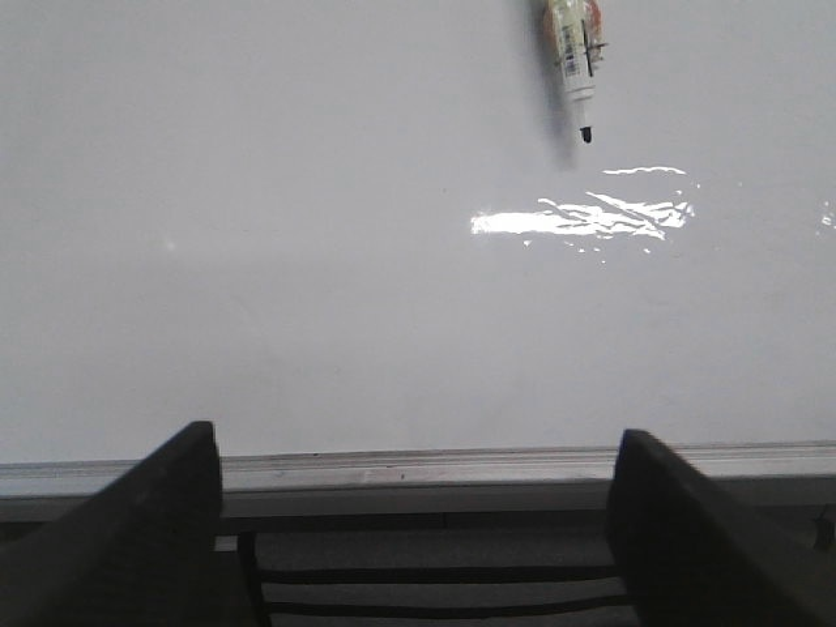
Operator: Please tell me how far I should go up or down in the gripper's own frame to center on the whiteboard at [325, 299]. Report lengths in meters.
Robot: It's 0.056 meters down.
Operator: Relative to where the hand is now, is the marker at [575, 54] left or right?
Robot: My answer: right.
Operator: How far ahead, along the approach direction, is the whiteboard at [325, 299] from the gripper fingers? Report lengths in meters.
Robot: Around 0.227 meters to go.
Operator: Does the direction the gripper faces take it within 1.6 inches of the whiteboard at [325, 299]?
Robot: no
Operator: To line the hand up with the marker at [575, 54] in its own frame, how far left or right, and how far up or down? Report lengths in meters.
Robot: Move 0.081 meters right and 0.068 meters up.
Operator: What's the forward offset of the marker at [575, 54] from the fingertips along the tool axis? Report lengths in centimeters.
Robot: Close to 24.0 centimeters.
